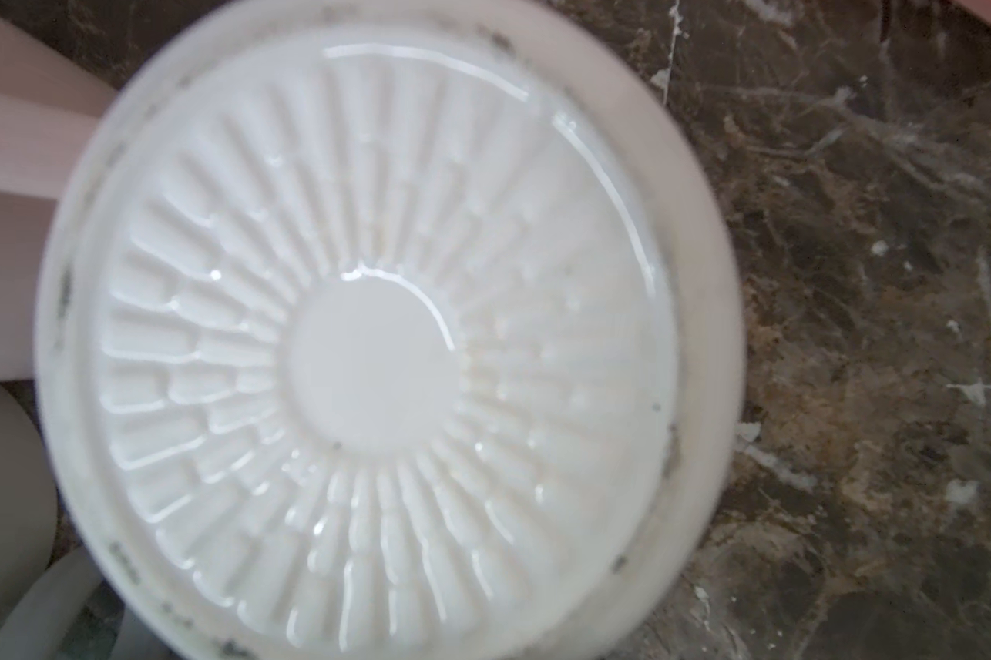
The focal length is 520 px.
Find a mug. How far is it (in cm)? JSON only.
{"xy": [384, 336], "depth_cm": 6.6}
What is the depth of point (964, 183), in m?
0.14
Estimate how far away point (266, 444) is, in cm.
6.6
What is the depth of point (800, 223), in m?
0.14
